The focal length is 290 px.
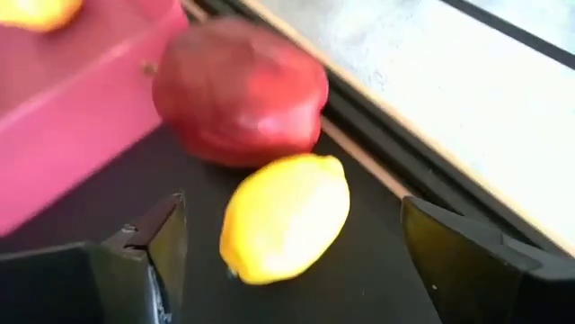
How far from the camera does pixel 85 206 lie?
0.18 metres

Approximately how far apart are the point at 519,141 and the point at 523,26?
423mm

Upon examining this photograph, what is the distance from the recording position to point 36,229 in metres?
0.18

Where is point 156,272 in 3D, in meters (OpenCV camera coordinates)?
(-0.030, 0.025, 0.067)

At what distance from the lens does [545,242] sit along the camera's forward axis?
0.421 feet

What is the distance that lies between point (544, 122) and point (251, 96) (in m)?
0.97

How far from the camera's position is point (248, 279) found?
0.13 m

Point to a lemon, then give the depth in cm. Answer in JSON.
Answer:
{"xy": [286, 216], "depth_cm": 12.5}

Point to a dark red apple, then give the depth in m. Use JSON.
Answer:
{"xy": [241, 90], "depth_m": 0.134}

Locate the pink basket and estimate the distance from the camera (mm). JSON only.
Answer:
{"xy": [76, 108], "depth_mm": 161}

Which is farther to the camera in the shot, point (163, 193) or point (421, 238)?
point (163, 193)

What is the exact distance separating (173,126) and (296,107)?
63mm

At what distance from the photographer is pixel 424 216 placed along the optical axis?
0.292 feet

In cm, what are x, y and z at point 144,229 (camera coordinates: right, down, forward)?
(-3.5, 1.6, 7.1)

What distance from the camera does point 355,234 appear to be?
0.515 ft

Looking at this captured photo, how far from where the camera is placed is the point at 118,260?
0.151 ft

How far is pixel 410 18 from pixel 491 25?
0.25 m

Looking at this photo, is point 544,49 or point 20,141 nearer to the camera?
point 20,141

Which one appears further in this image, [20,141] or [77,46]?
[77,46]

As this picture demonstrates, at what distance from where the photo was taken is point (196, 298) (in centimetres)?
15.2
